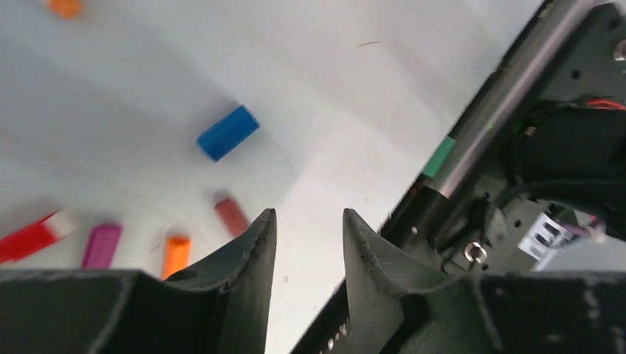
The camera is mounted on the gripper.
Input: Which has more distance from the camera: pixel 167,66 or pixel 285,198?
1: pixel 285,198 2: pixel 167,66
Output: 1
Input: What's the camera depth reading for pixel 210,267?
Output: 3 in
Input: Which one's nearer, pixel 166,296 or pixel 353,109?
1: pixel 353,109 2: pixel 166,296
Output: 2
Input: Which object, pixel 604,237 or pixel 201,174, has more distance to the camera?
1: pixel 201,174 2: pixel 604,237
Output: 2
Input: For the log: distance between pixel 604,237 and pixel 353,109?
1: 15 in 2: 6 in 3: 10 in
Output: 3
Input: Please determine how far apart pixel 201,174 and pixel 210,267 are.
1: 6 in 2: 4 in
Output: 2
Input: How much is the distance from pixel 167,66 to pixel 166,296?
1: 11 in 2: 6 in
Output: 2
